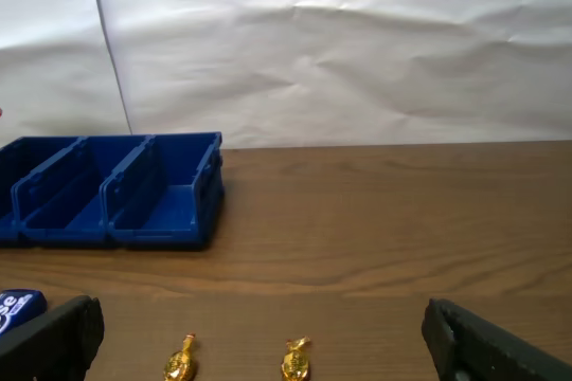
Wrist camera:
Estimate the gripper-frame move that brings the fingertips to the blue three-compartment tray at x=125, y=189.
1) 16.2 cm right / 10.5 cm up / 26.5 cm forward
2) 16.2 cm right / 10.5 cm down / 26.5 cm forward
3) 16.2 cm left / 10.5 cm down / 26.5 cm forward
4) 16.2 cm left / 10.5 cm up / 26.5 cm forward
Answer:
3
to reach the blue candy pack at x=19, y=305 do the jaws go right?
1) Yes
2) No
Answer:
2
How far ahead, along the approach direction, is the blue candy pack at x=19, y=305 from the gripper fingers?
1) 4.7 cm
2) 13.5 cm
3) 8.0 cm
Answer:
2
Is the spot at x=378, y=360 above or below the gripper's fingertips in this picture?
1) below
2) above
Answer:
1
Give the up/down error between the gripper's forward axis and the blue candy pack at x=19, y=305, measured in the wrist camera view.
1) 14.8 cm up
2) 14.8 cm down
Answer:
2
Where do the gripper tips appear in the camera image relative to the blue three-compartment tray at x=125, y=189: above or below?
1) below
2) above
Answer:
1
